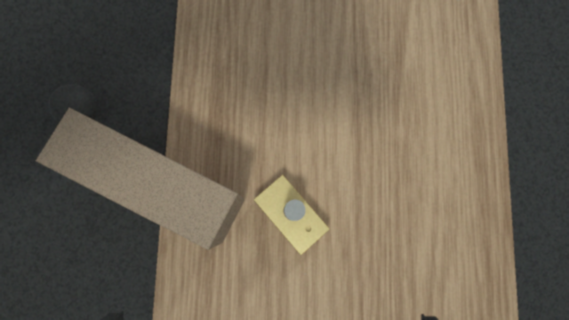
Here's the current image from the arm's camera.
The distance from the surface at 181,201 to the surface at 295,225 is 11.2cm.
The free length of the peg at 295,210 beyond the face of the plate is 2.8cm.
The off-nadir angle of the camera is 9°.
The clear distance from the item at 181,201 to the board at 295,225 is 0.8cm.
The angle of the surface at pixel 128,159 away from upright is 90°.
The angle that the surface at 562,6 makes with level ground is 0°.
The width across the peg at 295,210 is 1.8cm.
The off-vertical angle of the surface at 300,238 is 90°.
